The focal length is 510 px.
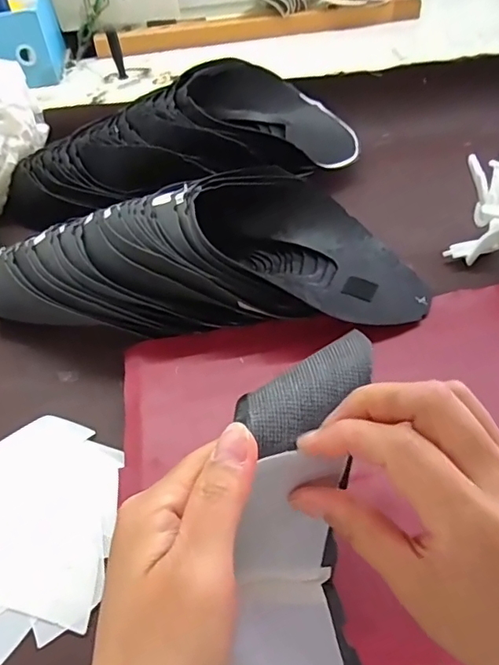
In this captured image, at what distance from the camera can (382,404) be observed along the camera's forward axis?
0.647ft

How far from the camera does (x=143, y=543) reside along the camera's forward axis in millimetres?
173

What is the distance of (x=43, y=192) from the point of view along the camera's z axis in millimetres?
599

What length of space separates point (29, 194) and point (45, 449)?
34.3 cm

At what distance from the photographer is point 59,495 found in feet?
1.29

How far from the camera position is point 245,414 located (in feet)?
0.69

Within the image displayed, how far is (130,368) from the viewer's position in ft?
1.50

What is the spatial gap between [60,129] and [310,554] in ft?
2.18

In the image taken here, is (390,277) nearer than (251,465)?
No

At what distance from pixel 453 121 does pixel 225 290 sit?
50.8 cm

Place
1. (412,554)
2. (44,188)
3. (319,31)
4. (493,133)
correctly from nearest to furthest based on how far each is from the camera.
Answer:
(412,554)
(44,188)
(493,133)
(319,31)

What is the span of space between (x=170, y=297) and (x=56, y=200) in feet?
0.80

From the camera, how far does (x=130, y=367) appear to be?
458 mm

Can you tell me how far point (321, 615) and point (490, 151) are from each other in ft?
2.41

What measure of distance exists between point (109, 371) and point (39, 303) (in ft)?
0.29

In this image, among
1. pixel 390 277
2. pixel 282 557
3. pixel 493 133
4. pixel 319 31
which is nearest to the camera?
pixel 282 557

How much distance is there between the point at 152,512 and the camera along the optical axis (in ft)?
0.59

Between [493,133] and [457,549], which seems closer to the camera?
[457,549]

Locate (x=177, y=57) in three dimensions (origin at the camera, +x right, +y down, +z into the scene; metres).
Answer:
(-0.115, -0.438, 0.830)

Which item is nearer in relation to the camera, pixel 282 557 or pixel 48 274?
pixel 282 557

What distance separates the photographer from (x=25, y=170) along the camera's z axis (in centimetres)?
62.3

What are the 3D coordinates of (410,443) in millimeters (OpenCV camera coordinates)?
(57, 39, 180)

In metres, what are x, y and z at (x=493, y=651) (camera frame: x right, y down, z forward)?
(0.088, 0.115, 0.183)
